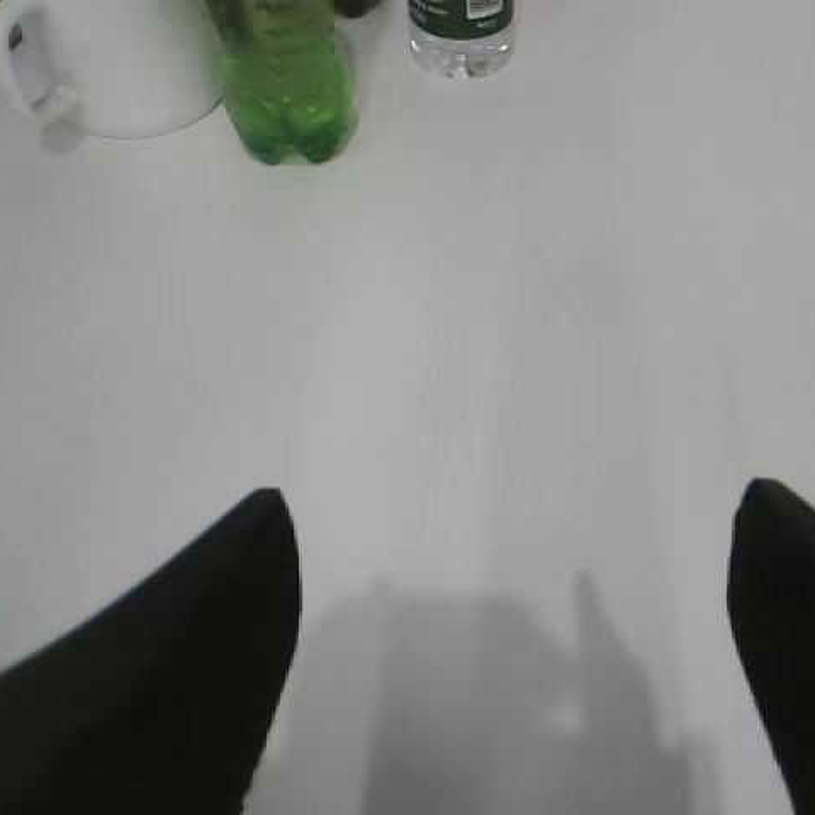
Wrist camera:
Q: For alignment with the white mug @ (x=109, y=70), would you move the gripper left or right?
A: Left
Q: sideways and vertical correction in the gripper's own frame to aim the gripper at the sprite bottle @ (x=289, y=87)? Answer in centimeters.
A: 10 cm to the left, 4 cm up
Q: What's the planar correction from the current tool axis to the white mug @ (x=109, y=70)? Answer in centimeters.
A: 18 cm to the left, 4 cm up
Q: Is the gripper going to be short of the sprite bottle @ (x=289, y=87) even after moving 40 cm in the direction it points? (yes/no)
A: No
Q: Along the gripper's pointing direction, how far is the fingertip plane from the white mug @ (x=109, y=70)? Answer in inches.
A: ~12 in
